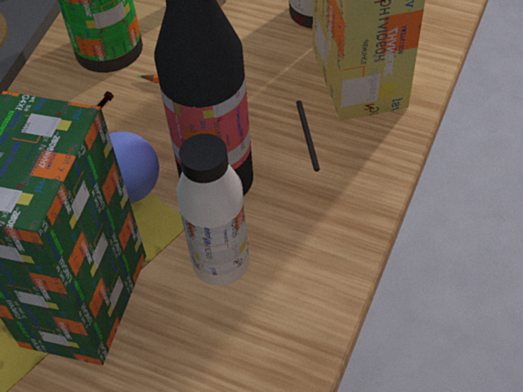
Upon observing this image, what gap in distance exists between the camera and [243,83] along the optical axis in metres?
0.540

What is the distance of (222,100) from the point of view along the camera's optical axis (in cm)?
52.6

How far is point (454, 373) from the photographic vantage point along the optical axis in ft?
3.807

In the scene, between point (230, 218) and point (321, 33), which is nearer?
point (230, 218)

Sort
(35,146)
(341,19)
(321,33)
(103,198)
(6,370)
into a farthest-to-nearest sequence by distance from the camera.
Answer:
(321,33)
(341,19)
(6,370)
(103,198)
(35,146)

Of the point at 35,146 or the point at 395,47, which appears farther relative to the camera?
the point at 395,47

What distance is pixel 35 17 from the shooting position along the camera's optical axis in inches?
29.12

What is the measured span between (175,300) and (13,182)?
18.1cm

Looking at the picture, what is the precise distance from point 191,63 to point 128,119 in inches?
7.60

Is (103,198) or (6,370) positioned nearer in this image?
(103,198)

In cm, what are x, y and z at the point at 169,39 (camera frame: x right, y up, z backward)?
(-5.8, 10.0, -49.7)

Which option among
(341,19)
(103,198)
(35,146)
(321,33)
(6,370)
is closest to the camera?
(35,146)

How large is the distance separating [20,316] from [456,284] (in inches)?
34.74

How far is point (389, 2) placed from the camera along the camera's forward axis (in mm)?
572

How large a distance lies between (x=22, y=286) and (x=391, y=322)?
2.748ft

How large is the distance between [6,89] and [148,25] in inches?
5.74

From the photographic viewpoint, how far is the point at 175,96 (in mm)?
524

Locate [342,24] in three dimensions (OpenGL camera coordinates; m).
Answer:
(0.061, 0.129, -0.587)

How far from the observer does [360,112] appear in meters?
0.662

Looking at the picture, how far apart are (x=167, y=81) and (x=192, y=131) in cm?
4.5

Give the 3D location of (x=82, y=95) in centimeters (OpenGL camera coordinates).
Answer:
(-15.9, 8.9, -69.7)

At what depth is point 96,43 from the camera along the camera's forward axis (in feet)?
2.247

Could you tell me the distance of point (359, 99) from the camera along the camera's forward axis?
0.648 meters
